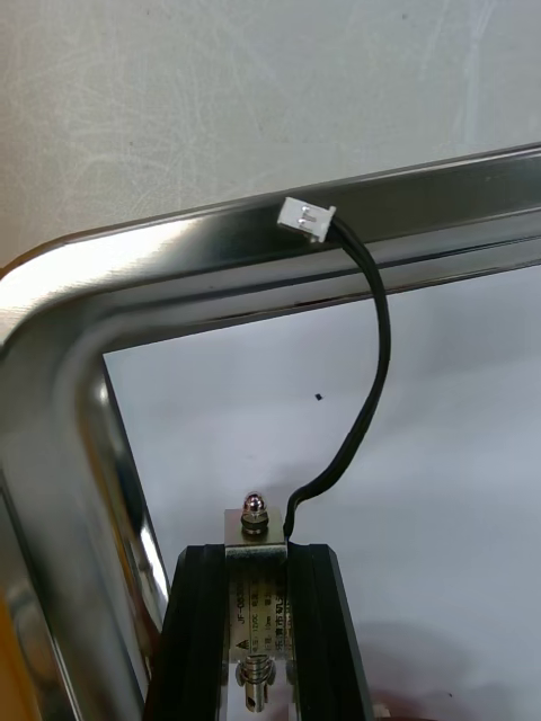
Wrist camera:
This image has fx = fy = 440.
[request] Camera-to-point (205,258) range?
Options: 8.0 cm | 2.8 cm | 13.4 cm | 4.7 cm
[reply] 8.0 cm
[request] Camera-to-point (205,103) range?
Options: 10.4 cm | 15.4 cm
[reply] 10.4 cm
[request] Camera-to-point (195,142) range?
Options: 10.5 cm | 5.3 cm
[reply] 10.5 cm
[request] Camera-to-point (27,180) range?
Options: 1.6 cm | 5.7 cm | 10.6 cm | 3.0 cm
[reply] 10.6 cm
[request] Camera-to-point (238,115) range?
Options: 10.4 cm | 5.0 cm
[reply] 10.4 cm
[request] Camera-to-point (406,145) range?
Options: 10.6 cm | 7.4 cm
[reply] 10.6 cm
